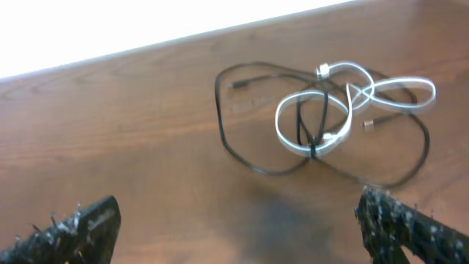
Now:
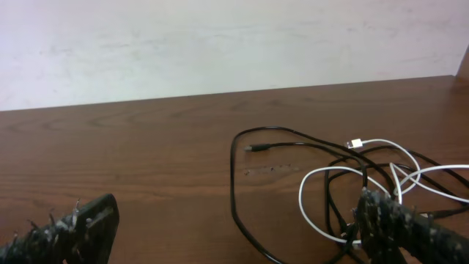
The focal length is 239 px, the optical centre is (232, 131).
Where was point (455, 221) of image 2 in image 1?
[393, 122]
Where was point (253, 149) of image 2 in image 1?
[234, 86]
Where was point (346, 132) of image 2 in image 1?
[316, 59]
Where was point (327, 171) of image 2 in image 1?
[298, 97]
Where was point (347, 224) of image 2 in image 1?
[313, 136]
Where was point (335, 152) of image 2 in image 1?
[306, 79]
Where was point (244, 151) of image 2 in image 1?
[227, 89]
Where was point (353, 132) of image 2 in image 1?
[322, 58]
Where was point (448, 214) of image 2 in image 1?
[388, 119]
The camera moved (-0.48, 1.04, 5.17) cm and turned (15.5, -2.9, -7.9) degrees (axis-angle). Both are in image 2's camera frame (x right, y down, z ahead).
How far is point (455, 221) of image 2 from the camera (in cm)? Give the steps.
Match in image 1: (393, 122)
Lens distortion: small
Corrected for the turn = (393, 122) rotated by (-15.5, 2.9, 7.9) degrees = (413, 214)
Shift in x = 413 − 455 = -42 px
Pixels from centre = 413 − 232 = 181 px
Depth = (focal length × move right − pixels from centre × move ahead) / shift = (239 × (-0.48) − 181 × 5.17) / (-42) = (-114.72 − 935.77) / (-42) = -1050.49 / (-42) = 25.0 cm
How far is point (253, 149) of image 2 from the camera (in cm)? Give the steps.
Match in image 1: (234, 86)
Lens distortion: small
Corrected for the turn = (234, 86) rotated by (-15.5, 2.9, 7.9) degrees = (248, 153)
Shift in x = 248 − 253 = -5 px, too small to triangulate
Estimated depth ≈ 39.5 cm
